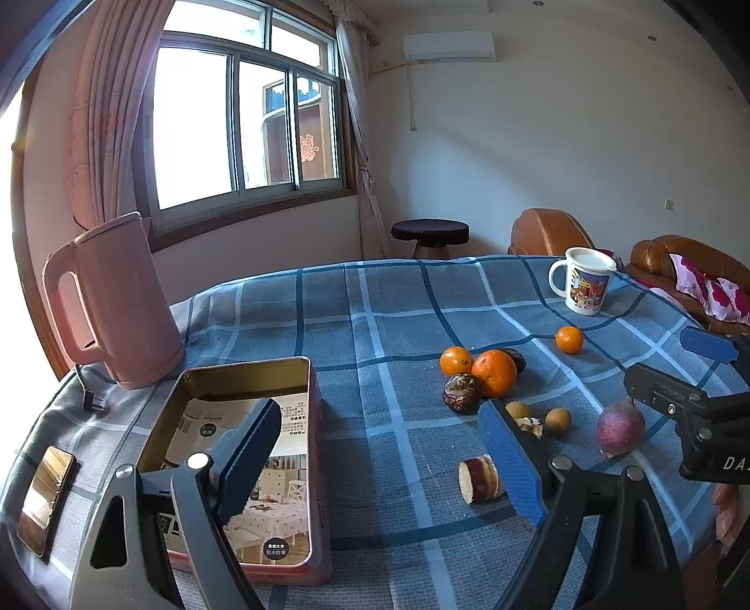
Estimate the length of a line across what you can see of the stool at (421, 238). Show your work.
Actual size ~ 57.5 cm
Endpoints: (394, 237), (468, 240)
Size in pixels = sqrt((468 - 394)**2 + (240 - 237)**2) = 74 px
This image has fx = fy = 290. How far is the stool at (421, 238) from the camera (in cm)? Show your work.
Distance = focal length * actual size / size in pixels = 290 * 57.5 / 74 = 225.3 cm
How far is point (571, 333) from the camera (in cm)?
31.6
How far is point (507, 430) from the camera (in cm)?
8.9
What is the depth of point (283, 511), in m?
0.173
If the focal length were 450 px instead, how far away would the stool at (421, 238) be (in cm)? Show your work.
Distance = focal length * actual size / size in pixels = 450 * 57.5 / 74 = 349.7 cm
